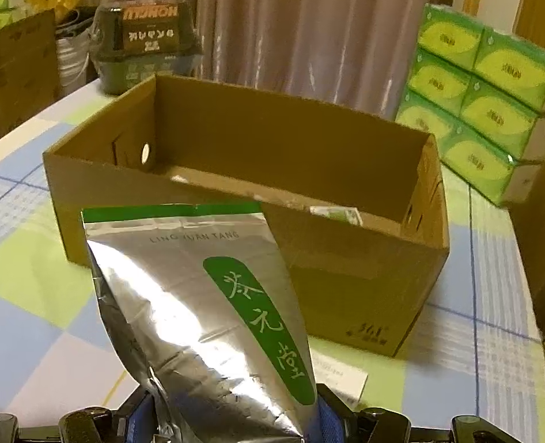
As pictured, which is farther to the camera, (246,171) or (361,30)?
(361,30)

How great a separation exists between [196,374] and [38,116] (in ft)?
2.374

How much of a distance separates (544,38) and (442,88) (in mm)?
240

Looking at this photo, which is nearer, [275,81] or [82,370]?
[82,370]

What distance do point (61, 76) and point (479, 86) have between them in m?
1.437

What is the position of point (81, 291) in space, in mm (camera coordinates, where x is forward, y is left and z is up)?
(374, 179, -62)

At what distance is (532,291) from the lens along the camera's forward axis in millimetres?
889

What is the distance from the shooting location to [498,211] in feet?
1.952

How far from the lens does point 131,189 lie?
324mm

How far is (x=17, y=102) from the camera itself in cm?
121.3

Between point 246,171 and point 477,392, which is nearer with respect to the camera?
point 477,392

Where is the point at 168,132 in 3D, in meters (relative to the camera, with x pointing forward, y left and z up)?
(0.533, 0.130, 0.116)

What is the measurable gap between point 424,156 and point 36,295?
16.51 inches

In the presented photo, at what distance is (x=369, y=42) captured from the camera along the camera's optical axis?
1484 mm

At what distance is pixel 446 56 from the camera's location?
0.629 m

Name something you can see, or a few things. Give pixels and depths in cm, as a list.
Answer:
- box (350, 288): 32.3 cm
- green label (264, 325): 11.1 cm

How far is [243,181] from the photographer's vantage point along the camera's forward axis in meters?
0.547

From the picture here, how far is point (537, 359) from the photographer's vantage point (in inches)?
14.84
